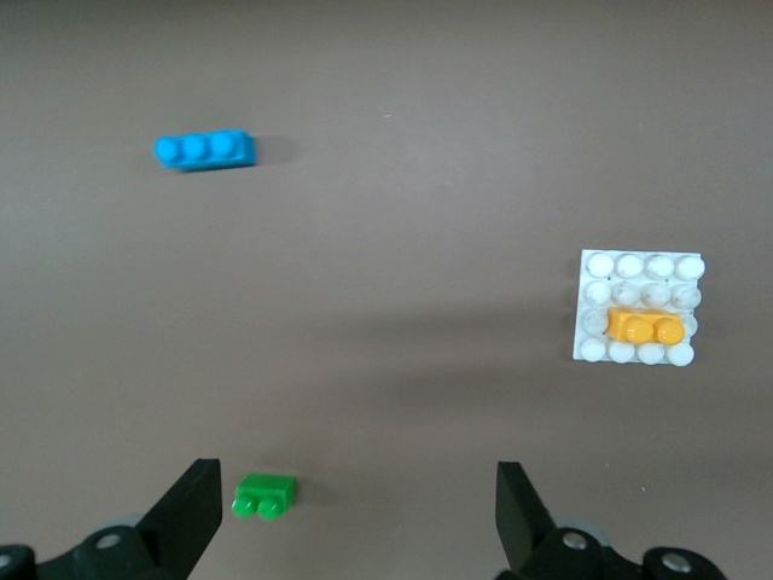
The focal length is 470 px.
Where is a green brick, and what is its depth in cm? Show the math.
Location: (266, 497)
Endpoints: (262, 518), (266, 474)
Size in pixels = sqrt((266 - 262)**2 + (518 - 474)**2) = 44 px
Actual size ~ 5.3 cm
Distance from the camera = focal length * actual size / size in pixels = 470 * 5.3 / 44 = 56.6 cm
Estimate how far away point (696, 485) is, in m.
0.554
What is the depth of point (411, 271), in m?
0.541
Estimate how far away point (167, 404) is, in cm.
60.0
